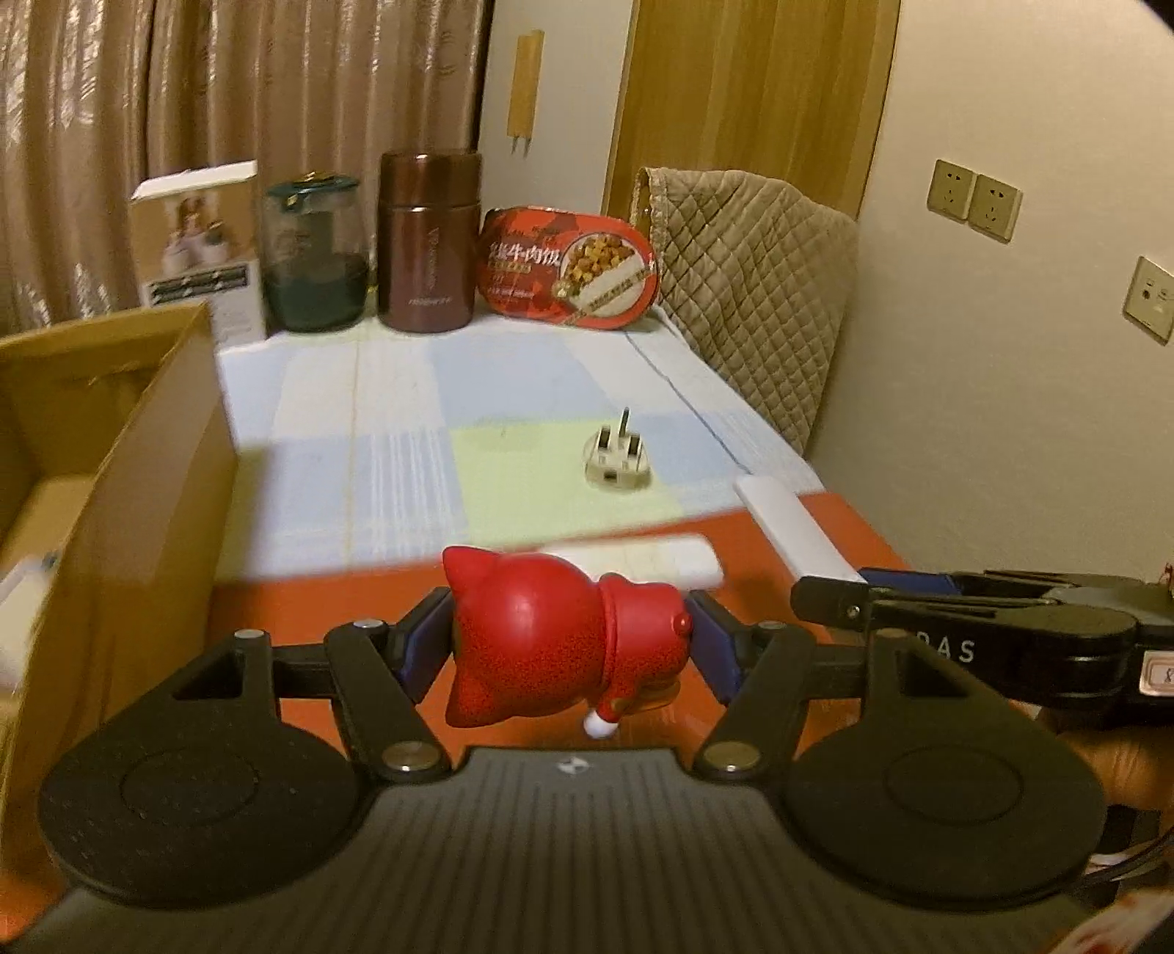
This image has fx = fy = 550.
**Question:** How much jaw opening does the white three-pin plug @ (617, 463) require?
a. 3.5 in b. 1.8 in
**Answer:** b

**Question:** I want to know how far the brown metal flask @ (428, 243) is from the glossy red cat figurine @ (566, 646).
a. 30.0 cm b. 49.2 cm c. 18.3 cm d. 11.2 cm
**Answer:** b

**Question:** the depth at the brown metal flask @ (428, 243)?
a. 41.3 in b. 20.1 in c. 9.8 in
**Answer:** b

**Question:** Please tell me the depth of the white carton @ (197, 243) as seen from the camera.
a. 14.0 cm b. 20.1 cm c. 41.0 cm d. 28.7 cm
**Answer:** c

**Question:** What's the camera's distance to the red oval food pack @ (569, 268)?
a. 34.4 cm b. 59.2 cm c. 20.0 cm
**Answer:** b

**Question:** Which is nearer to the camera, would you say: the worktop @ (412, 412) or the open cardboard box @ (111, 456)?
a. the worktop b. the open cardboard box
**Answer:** b

